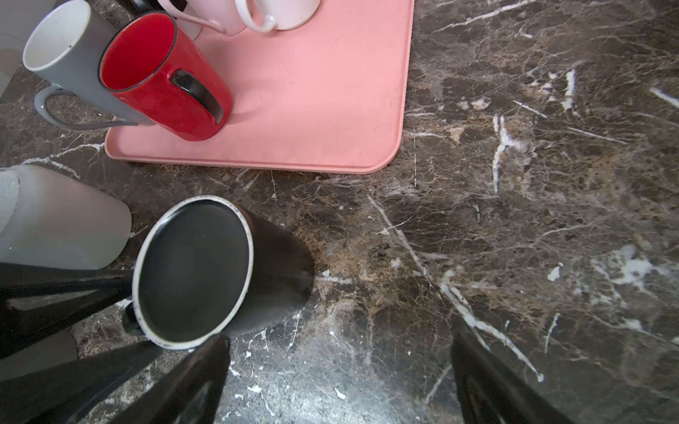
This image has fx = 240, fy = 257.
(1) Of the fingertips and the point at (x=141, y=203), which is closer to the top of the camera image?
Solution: The point at (x=141, y=203).
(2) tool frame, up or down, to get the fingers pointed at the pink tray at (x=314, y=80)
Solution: Up.
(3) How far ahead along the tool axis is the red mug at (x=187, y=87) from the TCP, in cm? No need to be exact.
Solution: ~17 cm.
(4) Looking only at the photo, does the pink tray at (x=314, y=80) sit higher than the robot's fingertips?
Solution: Yes.
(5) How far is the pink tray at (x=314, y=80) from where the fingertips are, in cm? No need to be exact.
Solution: ~26 cm.
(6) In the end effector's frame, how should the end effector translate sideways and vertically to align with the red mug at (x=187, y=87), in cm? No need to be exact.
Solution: Left: 13 cm, up: 9 cm.
